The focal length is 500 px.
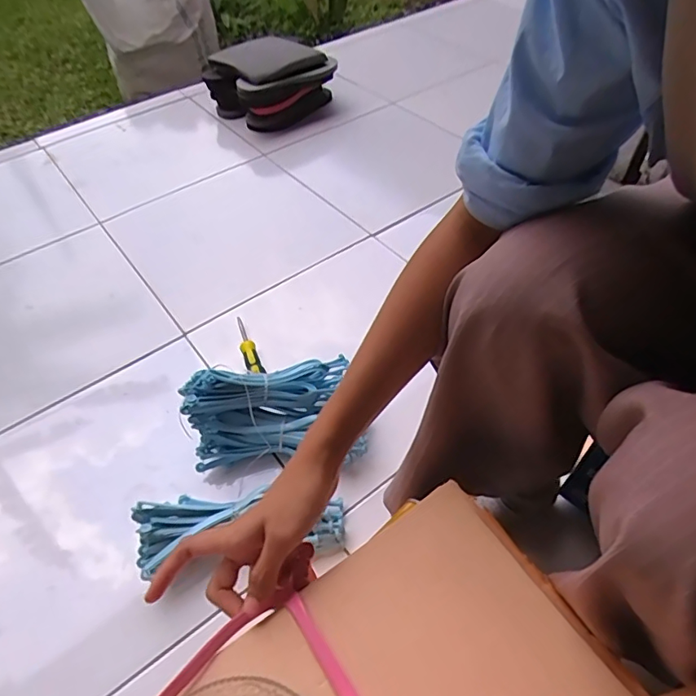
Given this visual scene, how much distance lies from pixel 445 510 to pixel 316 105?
1.131 m

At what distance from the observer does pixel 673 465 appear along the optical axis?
0.214 meters

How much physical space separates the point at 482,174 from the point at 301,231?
1.110 m

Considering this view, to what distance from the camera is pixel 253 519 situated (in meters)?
0.340

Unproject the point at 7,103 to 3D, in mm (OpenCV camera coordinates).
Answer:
(-1261, -908, 1858)

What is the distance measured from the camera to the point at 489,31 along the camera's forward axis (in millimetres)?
1570

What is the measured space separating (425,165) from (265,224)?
47.6 centimetres

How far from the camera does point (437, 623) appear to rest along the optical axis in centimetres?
32.2

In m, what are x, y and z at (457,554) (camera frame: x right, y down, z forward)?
(0.076, 0.144, 0.350)

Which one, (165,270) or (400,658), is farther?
(165,270)

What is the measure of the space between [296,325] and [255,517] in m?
0.529

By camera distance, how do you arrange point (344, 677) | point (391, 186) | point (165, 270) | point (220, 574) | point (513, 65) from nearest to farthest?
point (513, 65) → point (344, 677) → point (220, 574) → point (165, 270) → point (391, 186)

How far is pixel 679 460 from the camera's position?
213mm

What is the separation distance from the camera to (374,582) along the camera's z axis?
1.109 ft

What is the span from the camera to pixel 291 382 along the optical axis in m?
0.649

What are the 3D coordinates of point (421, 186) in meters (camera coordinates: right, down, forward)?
(0.206, -0.452, 1.401)

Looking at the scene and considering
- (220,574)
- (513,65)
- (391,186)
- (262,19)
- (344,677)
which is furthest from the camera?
(262,19)

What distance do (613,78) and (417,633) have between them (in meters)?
0.329

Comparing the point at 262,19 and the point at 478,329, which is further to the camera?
the point at 262,19

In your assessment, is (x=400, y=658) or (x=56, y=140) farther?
(x=56, y=140)

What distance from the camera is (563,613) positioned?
32.6 cm

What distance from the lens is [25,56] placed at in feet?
6.678

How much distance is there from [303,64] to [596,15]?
1.062 m
